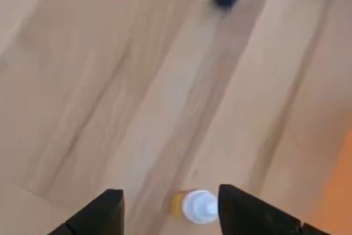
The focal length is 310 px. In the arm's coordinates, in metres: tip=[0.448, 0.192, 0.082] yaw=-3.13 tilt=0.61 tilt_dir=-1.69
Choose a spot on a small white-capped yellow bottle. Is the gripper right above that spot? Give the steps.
Small white-capped yellow bottle: pixel (196, 207)
Spot straight below the gripper: (148, 204)
Gap right in the image ≈ 0.020 m
Gap up in the image ≈ -0.002 m
Image right, in the arm's axes = (cos(yaw), sin(yaw)) = (cos(-3.13), sin(-3.13)) = (-1.000, -0.012)
Image up, in the arm's axes = (-sin(yaw), cos(yaw)) = (0.012, -1.000)
Move = gap right · image right + gap up · image up = 0.020 · (-1.000, -0.012) + (-0.002) · (0.012, -1.000) = (-0.020, 0.002) m
New position = tip + move = (0.448, 0.192) + (-0.020, 0.002) = (0.428, 0.194) m
Length of the move = √((-0.020)² + 0.002²) = 0.02010 m
Lined up (within 0.02 m)? 0.02010 ≥ 0.02, so no
